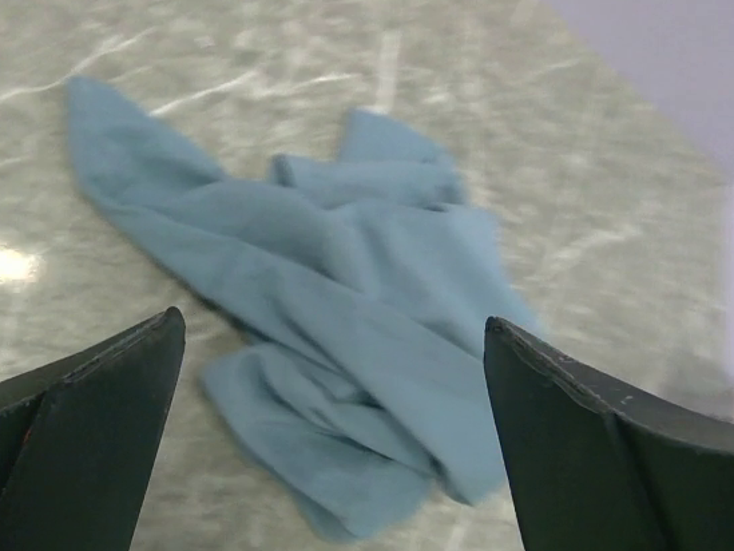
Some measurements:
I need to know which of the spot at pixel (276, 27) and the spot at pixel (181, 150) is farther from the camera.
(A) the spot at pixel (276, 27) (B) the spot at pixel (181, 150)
(A) the spot at pixel (276, 27)
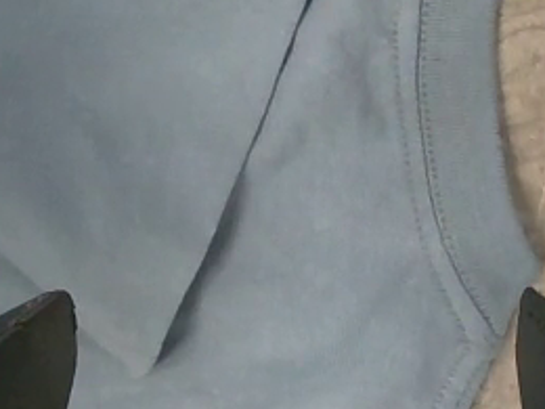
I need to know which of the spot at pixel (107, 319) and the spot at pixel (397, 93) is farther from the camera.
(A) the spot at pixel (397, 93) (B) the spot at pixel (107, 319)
(B) the spot at pixel (107, 319)
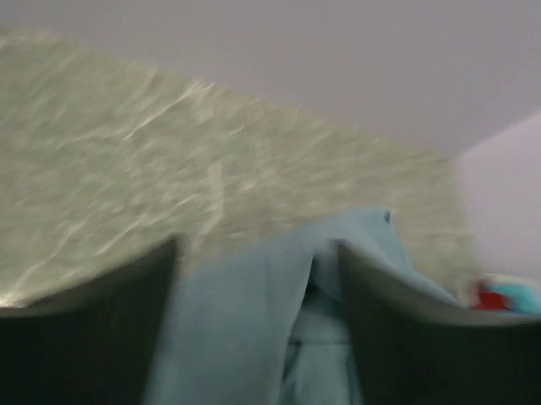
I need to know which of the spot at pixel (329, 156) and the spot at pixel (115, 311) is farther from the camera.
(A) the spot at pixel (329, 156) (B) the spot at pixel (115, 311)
(A) the spot at pixel (329, 156)
